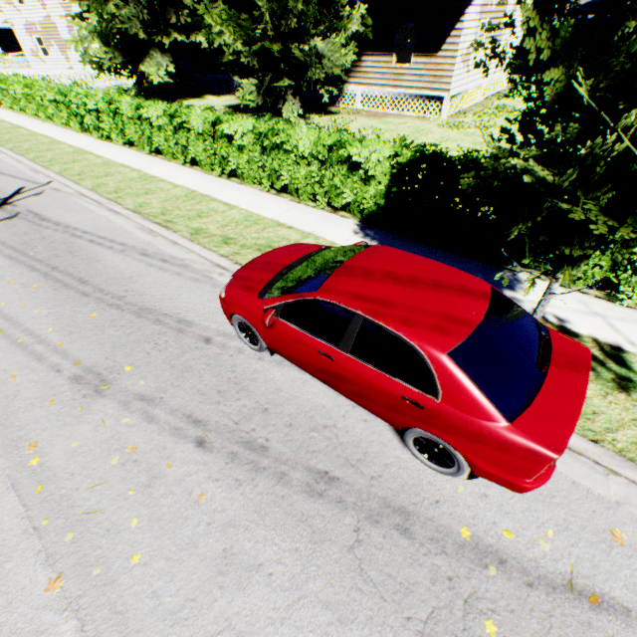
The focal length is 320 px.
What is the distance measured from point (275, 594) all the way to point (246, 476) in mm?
1136

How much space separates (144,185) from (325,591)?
11.5 m

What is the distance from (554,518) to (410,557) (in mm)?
1596

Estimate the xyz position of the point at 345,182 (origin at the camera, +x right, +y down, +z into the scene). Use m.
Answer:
(0.66, -3.28, 7.68)

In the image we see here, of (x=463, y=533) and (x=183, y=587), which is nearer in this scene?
(x=183, y=587)

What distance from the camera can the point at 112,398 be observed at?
453 cm

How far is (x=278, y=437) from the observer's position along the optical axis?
404 centimetres

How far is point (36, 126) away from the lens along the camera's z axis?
17.1 meters

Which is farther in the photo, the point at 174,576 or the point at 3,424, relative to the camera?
the point at 3,424

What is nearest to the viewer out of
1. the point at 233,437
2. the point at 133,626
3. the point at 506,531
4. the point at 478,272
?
the point at 133,626

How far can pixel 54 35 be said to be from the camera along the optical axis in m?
28.3

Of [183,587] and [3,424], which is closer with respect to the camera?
[183,587]

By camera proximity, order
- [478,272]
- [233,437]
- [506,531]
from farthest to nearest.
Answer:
[478,272] > [233,437] > [506,531]

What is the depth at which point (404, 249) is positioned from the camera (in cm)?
699

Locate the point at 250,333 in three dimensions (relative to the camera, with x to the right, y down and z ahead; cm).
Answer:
(-105, 24, 491)

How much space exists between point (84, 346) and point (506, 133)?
6.87m

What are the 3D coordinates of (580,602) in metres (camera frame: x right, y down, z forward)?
(2.33, 2.52, 2.83)

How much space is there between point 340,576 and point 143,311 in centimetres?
520

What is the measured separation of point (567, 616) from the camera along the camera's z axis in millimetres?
2768

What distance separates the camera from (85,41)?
58.2 feet

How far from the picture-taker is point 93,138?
14844mm

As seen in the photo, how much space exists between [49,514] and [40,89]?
20190 millimetres

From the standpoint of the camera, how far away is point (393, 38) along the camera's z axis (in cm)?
1512
